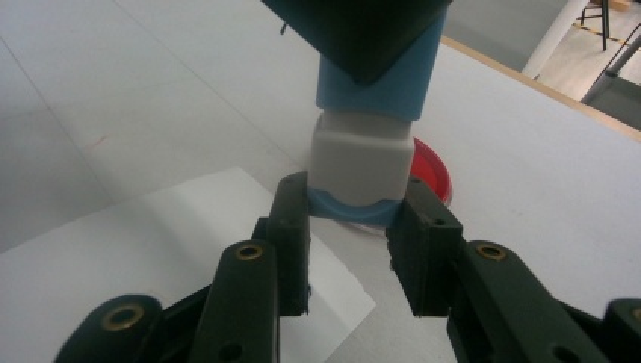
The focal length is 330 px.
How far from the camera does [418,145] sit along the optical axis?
204mm

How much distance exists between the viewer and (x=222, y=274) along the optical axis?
62 mm

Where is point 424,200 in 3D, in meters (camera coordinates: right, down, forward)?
(0.027, 0.005, 0.084)

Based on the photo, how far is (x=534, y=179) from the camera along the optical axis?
0.759 feet

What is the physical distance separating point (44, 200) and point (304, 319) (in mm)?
128

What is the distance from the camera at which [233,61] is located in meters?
0.27

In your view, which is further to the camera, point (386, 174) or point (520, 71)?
point (520, 71)

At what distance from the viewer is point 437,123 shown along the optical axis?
25.9cm

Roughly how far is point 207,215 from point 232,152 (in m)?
0.05

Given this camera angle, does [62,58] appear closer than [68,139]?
No

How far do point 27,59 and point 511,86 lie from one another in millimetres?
415

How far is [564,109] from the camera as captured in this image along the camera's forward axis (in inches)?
12.92

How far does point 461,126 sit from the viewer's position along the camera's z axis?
263 millimetres

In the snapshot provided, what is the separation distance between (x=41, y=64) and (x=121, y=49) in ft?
0.17

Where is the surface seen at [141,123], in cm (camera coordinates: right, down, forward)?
(-10.6, -3.5, 19.4)

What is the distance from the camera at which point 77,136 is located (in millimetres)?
177

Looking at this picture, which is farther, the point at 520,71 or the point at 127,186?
the point at 520,71

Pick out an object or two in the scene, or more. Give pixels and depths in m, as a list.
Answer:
- white paper sheet (151, 227): 0.143 m
